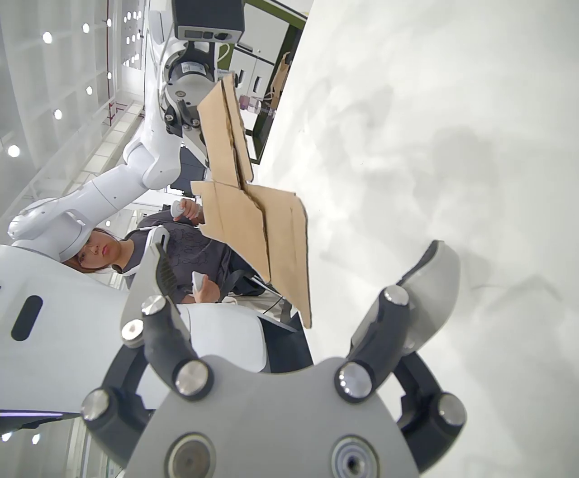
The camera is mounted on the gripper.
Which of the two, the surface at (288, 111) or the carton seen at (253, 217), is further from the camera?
The surface at (288, 111).
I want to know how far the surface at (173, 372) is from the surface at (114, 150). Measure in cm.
~716.3 centimetres.
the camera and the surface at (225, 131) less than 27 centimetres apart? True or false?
True.
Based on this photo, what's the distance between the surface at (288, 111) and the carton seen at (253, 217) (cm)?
~50.7 centimetres.
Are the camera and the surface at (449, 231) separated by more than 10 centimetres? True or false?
True.
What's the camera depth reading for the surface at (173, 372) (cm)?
~6.0 centimetres.
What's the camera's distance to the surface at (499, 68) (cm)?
~16.0 centimetres.
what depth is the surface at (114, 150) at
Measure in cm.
~541.1 centimetres.
